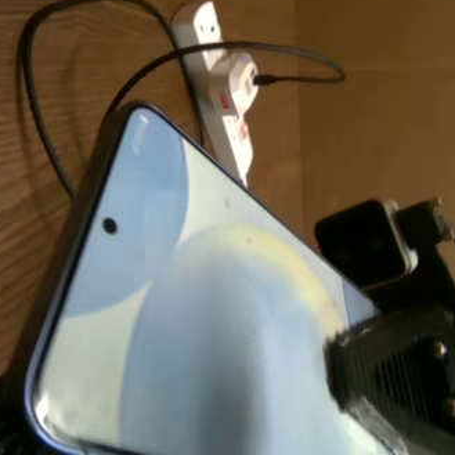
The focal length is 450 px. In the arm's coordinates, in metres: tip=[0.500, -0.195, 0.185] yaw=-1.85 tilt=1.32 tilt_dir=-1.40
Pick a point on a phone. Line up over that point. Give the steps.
Phone: at (199, 304)
Where the gripper would land: (218, 359)
Error right in the picture ~ 0.001 m
Error up in the picture ~ 0.012 m
Picture right, in the arm's axes = (cos(yaw), sin(yaw)) = (cos(-1.85), sin(-1.85)) = (-0.276, -0.961)
Picture up, in the arm's axes = (-sin(yaw), cos(yaw)) = (0.961, -0.276)
Move = error right * picture right + error up * picture up = 0.001 * (-0.276, -0.961) + 0.012 * (0.961, -0.276) = (0.011, -0.004) m
New position = tip + move = (0.500, -0.195) + (0.011, -0.004) = (0.511, -0.199) m
Length of the move = sqrt(0.011**2 + (-0.004)**2) = 0.012 m
Lined up before the move (within 0.02 m)? 0.012 < 0.02, so yes
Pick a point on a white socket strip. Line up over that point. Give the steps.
White socket strip: at (224, 90)
Where the gripper would land: (218, 359)
Error right in the picture ~ 0.336 m
Error up in the picture ~ 0.142 m
Picture right, in the arm's axes = (cos(yaw), sin(yaw)) = (cos(-1.85), sin(-1.85)) = (-0.276, -0.961)
Picture up, in the arm's axes = (-sin(yaw), cos(yaw)) = (0.961, -0.276)
Move = error right * picture right + error up * picture up = 0.336 * (-0.276, -0.961) + 0.142 * (0.961, -0.276) = (0.044, -0.362) m
New position = tip + move = (0.500, -0.195) + (0.044, -0.362) = (0.544, -0.557) m
Length of the move = sqrt(0.044**2 + (-0.362)**2) = 0.365 m
Lined up before the move (within 0.02 m)? 0.365 >= 0.02, so no
